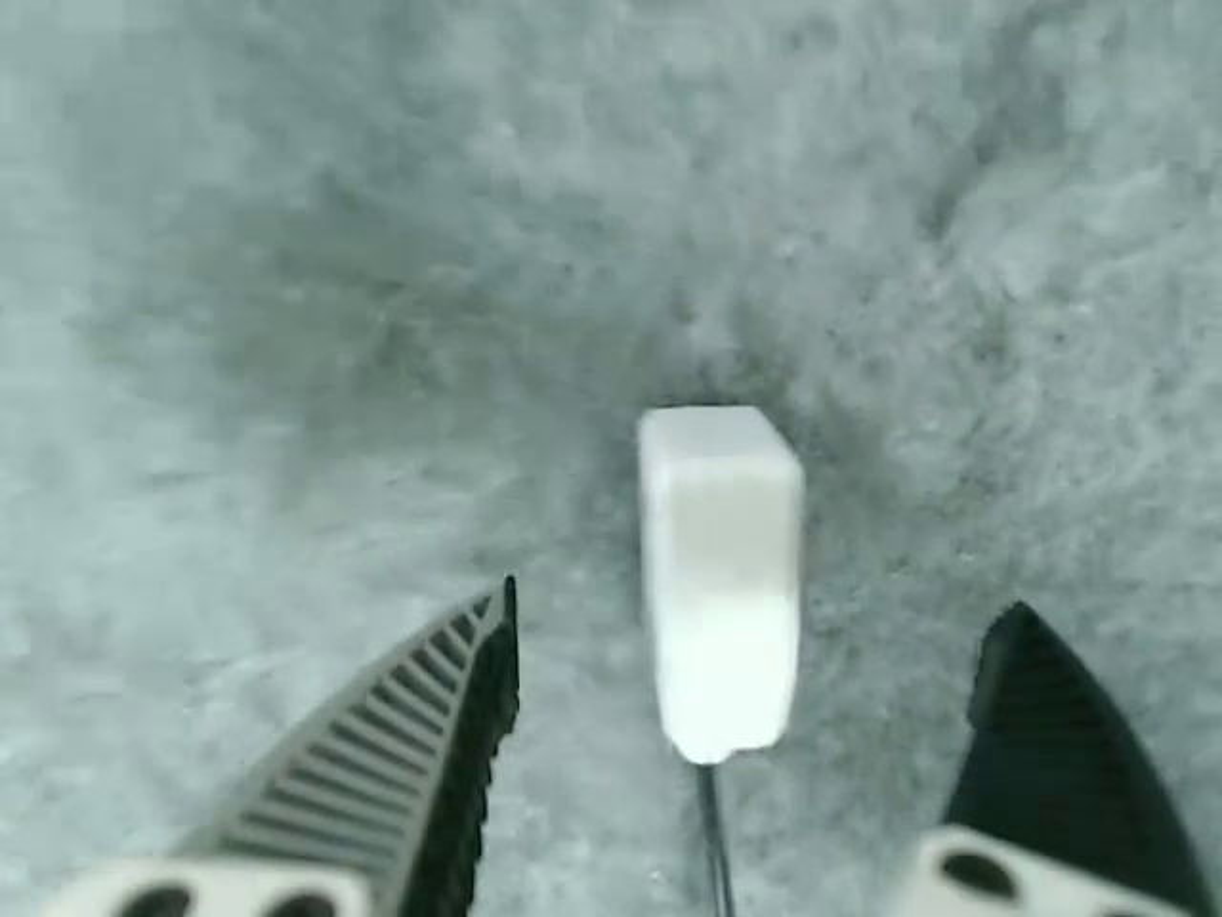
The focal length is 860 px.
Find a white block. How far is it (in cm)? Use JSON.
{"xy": [720, 575], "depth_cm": 12.3}
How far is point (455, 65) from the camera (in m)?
0.129
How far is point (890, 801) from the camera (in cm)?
16.3
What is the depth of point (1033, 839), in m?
0.079
